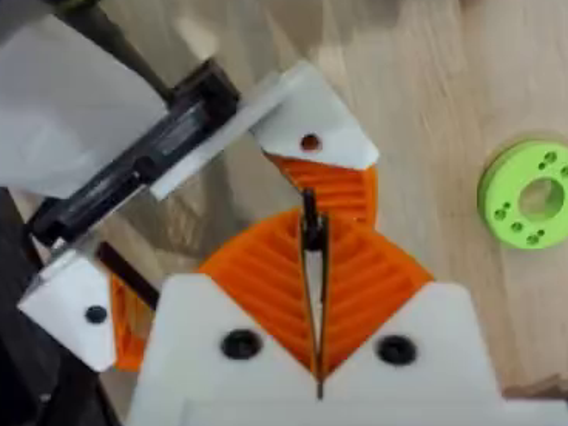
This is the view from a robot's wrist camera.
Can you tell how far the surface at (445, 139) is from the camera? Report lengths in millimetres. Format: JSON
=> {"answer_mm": 436}
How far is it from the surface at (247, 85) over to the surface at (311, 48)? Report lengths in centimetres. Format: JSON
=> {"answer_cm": 5.3}
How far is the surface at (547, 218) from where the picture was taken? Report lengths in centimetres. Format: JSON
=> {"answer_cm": 44.5}
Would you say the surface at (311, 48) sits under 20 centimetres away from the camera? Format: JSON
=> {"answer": false}
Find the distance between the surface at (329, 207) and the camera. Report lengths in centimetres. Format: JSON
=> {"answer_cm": 26.8}
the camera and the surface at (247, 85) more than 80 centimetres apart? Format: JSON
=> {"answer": false}
